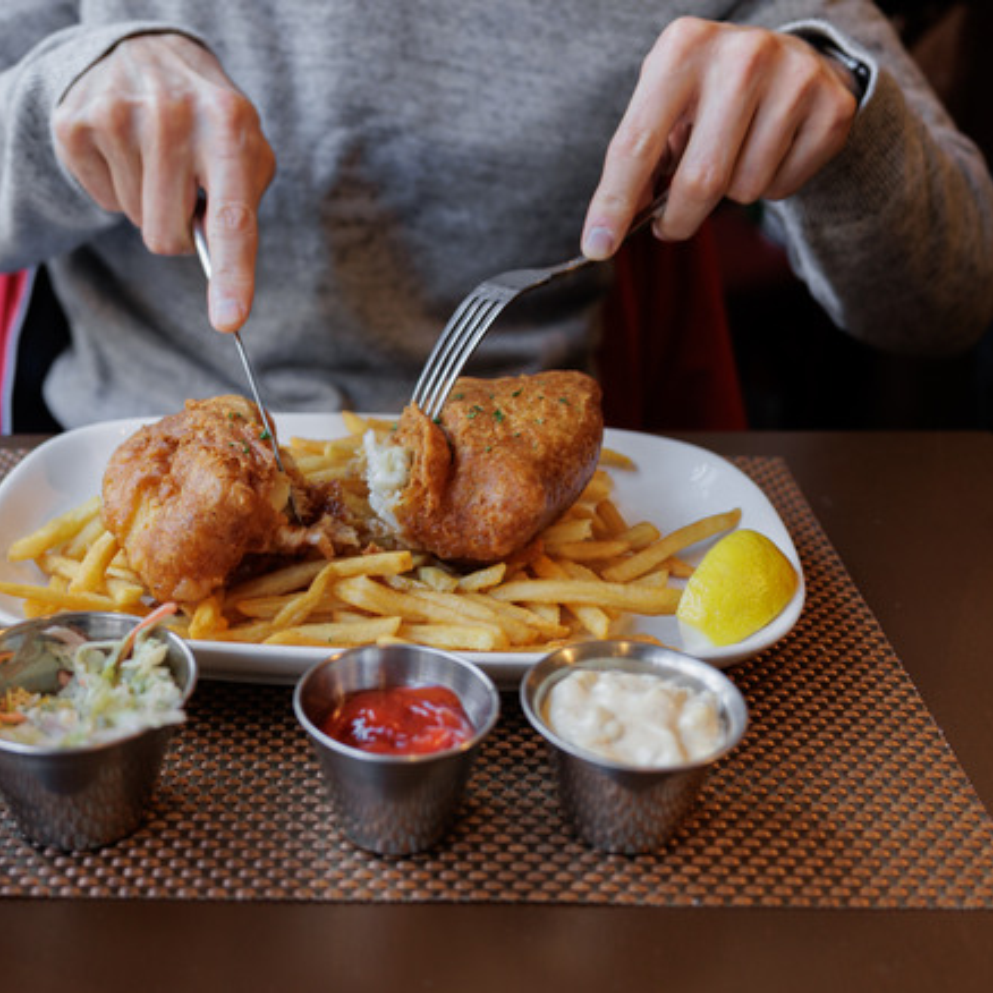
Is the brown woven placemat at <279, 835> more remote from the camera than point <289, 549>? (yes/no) no
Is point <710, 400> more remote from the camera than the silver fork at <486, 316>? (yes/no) yes
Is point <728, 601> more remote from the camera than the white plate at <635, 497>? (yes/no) no
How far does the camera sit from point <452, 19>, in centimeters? approximately 77.9 centimeters
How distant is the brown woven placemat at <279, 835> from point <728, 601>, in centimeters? approximately 17.6 centimeters
